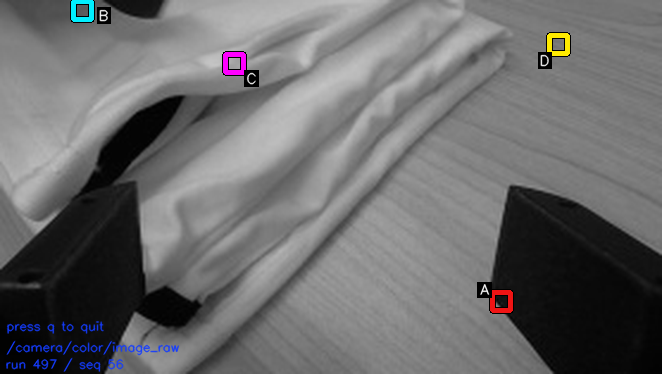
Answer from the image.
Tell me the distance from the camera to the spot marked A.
Seen from the camera, the spot marked A lies at a depth of 10.1 cm.
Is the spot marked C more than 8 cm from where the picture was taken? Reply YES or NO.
YES
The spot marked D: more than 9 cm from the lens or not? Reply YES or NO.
YES
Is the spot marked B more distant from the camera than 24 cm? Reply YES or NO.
NO
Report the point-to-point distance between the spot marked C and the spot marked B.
As the crow flies, the spot marked C to the spot marked B is 8.0 cm.
